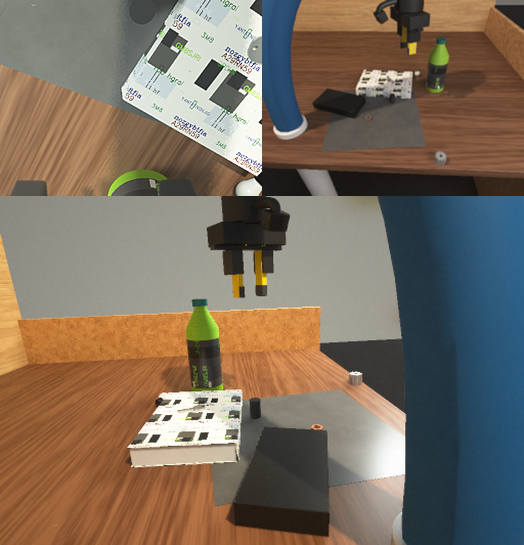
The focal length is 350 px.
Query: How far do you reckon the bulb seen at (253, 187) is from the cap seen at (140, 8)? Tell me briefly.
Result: I get 19.2cm.
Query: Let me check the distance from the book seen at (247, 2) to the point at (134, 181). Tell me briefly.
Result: approx 17.0cm
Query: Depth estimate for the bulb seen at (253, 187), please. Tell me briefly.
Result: Looks like 32.5cm.
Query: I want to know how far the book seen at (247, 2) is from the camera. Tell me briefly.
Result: Maybe 25.6cm.
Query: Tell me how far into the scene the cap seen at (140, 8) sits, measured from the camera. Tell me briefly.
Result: 25.0cm from the camera.
